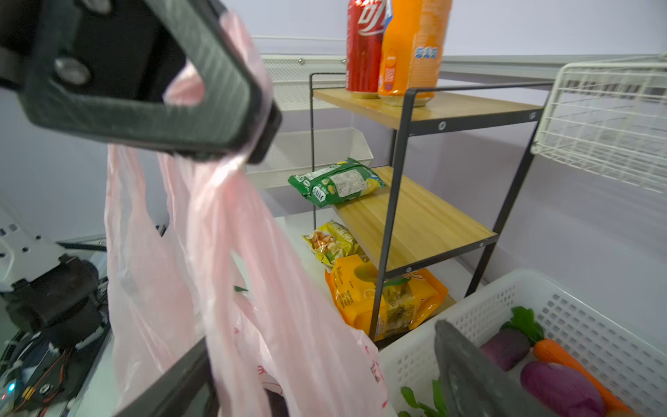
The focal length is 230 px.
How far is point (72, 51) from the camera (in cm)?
6.8
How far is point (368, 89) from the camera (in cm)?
31.1
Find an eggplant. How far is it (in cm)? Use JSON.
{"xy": [505, 348], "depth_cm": 34.2}
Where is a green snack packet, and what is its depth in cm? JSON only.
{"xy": [344, 181], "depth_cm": 43.1}
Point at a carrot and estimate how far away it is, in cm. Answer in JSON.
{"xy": [550, 352], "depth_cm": 34.2}
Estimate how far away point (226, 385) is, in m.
0.064
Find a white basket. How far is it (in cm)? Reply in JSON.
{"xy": [566, 315], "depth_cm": 35.2}
